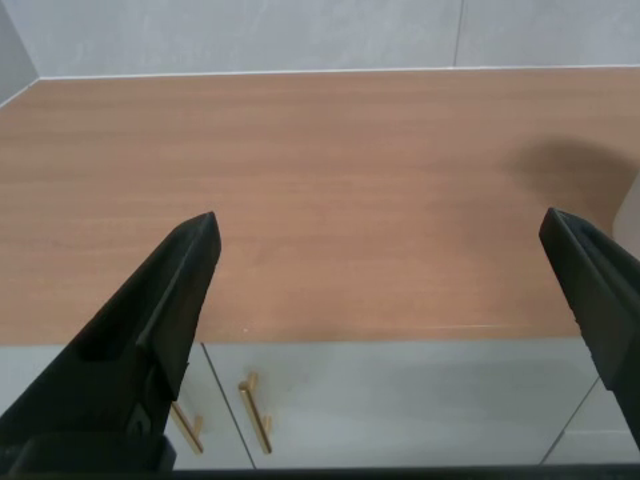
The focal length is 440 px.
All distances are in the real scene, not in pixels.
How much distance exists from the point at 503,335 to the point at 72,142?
2.028 feet

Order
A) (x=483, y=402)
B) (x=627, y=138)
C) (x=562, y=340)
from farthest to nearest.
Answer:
(x=627, y=138)
(x=483, y=402)
(x=562, y=340)

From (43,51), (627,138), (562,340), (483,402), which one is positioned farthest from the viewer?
(43,51)

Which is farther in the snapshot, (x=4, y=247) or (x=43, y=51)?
(x=43, y=51)

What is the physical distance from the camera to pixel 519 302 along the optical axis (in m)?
0.371

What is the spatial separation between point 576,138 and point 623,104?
0.162m

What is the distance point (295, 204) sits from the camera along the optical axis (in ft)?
1.623

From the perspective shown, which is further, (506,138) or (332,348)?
(506,138)

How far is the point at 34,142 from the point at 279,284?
0.477m

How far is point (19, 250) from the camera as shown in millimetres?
456

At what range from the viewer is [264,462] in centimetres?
54.8

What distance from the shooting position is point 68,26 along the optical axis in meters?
0.774

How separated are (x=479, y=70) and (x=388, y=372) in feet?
2.095

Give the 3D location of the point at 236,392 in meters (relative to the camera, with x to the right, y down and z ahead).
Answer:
(-0.080, 0.148, 0.427)

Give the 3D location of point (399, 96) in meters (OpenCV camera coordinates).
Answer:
(0.132, -0.237, 0.717)

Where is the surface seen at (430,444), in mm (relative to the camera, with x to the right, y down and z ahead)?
(130, 243, 505)

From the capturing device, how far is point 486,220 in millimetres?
456

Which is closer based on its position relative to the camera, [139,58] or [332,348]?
[332,348]

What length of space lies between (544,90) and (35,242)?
0.757 meters

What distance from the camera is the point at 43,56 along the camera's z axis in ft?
2.673

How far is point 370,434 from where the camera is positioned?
488 mm

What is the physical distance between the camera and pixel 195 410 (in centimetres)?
45.7

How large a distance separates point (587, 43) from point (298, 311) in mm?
759
